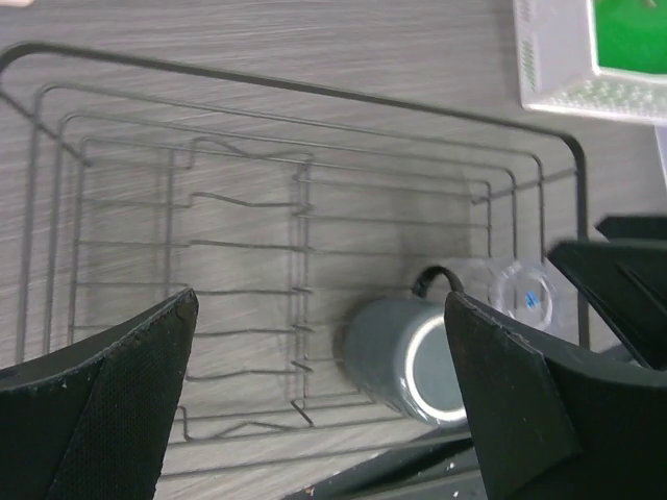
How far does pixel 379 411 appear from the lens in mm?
380

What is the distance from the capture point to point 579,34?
1.284 ft

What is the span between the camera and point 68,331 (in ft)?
0.979

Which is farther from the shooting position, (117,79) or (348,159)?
(348,159)

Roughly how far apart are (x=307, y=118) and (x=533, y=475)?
33.9 centimetres

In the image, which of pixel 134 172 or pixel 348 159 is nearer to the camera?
pixel 134 172

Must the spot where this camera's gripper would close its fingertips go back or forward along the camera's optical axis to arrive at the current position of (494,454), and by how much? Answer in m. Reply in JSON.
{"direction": "back", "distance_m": 0.039}

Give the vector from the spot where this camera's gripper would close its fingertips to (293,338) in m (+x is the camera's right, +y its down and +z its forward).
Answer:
(-0.032, 0.056, 0.207)

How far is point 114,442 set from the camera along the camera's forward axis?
90 mm

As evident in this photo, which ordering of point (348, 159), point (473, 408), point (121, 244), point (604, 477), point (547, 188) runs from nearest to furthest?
1. point (604, 477)
2. point (473, 408)
3. point (121, 244)
4. point (348, 159)
5. point (547, 188)

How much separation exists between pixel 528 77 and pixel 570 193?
0.469ft

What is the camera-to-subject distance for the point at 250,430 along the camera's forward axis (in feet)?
1.111

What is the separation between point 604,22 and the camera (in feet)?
1.292

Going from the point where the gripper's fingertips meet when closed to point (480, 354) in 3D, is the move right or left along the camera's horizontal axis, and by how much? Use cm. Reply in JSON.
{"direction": "right", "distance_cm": 4.6}

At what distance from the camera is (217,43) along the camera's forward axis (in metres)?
0.350

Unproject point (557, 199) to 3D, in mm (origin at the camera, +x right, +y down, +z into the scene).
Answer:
(259, -61, 473)

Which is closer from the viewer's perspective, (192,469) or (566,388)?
(566,388)

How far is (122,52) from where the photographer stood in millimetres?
324

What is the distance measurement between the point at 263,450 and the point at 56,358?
11.47 inches

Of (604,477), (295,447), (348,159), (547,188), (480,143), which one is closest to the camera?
(604,477)

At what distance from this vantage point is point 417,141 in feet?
1.354

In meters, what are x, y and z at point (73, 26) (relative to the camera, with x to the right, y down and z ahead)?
(-0.202, -0.175, 0.313)

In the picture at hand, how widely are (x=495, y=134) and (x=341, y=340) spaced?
0.920 ft

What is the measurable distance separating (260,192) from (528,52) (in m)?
0.341

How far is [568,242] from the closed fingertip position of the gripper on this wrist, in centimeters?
14.6

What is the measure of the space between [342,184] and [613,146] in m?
0.376

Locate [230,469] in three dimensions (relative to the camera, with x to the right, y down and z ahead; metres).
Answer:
(-0.084, 0.175, 0.327)
